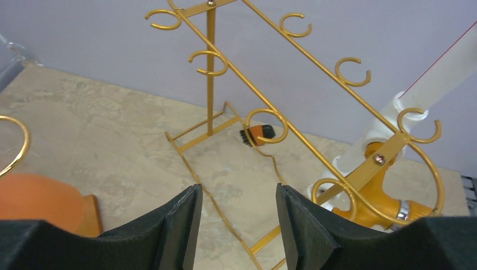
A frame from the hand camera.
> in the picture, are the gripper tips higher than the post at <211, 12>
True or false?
False.
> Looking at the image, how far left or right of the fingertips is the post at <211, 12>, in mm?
Left: 30 mm.
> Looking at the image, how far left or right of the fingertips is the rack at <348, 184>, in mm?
Right: 87 mm.
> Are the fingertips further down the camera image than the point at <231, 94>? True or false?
True.
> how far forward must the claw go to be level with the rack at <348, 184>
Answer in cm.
3.3 cm.
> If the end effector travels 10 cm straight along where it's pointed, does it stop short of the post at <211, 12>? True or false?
True.
